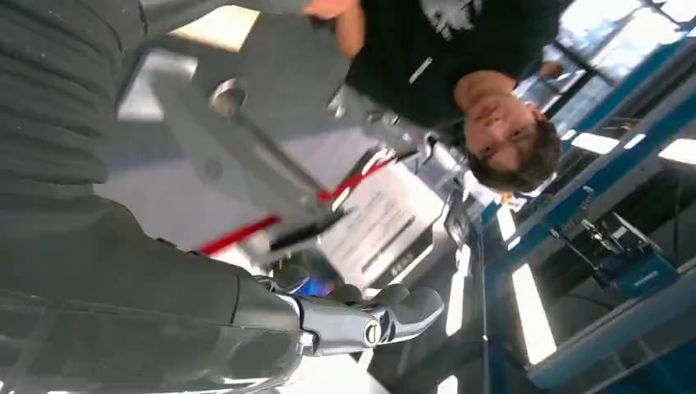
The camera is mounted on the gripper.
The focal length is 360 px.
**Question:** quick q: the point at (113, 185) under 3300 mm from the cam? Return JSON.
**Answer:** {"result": true}

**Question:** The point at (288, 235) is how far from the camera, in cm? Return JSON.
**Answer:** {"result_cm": 136.5}

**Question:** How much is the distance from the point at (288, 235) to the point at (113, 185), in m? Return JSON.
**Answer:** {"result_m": 1.063}

